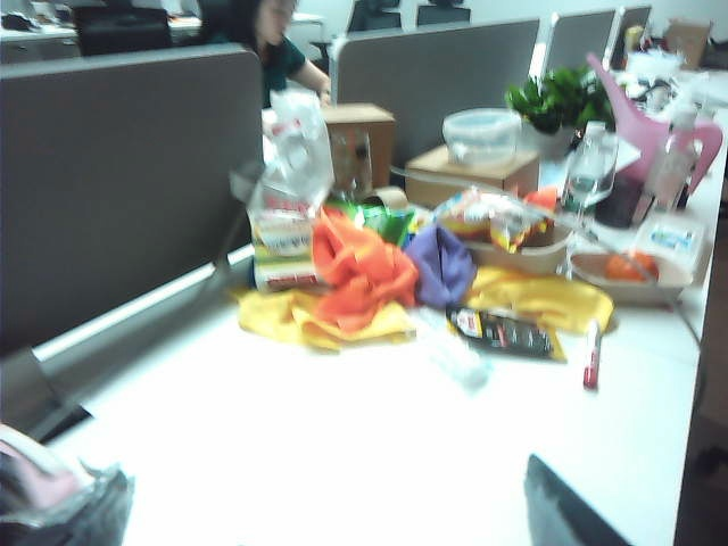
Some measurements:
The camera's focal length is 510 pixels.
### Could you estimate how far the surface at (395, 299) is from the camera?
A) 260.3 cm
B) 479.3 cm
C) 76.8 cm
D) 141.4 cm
C) 76.8 cm

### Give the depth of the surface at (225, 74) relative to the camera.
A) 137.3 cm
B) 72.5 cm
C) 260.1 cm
B) 72.5 cm

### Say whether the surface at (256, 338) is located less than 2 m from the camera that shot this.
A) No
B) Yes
B) Yes

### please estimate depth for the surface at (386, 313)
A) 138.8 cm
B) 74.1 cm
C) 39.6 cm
B) 74.1 cm

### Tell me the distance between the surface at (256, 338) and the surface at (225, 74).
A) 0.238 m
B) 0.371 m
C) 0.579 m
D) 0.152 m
B) 0.371 m

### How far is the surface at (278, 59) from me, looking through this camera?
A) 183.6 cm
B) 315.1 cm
A) 183.6 cm

